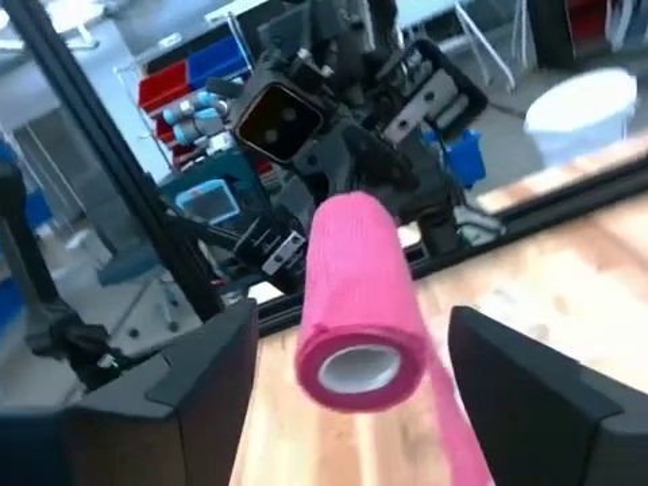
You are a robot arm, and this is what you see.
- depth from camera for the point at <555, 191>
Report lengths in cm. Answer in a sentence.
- It's roughly 65.3 cm from the lens.
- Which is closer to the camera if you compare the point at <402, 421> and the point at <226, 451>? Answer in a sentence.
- It's the point at <226, 451>.
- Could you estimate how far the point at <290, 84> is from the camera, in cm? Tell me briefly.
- 26.2 cm from the camera.
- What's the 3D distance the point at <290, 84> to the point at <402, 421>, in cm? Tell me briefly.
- Roughly 33.5 cm in a straight line.
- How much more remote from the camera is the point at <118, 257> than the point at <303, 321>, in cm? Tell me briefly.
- Something like 280.5 cm.
